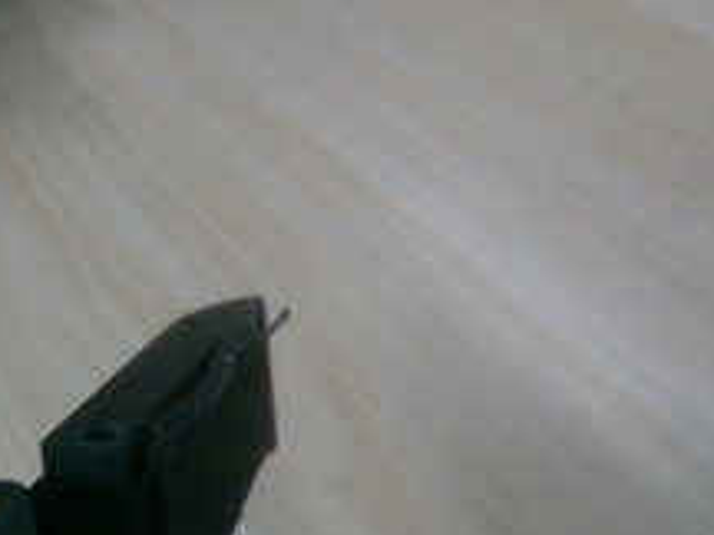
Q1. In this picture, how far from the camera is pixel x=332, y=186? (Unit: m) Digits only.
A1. 0.174

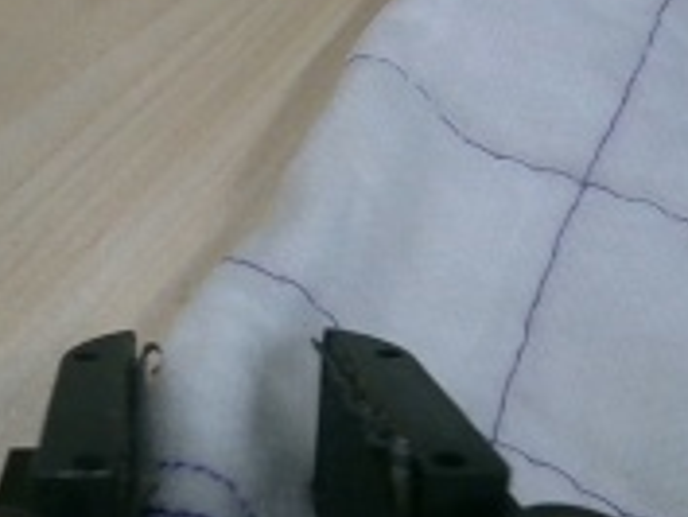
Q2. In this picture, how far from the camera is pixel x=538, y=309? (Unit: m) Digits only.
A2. 0.121

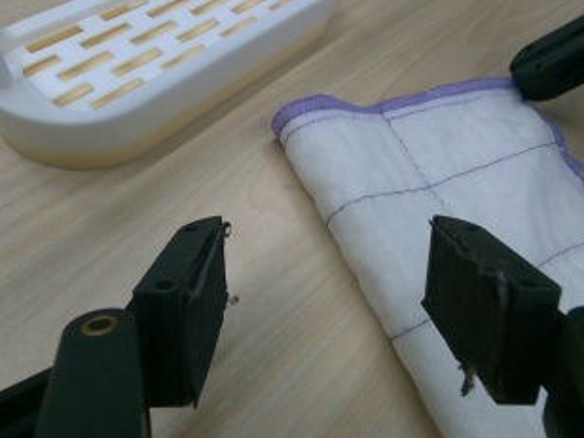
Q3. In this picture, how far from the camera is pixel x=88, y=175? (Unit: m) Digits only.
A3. 0.143

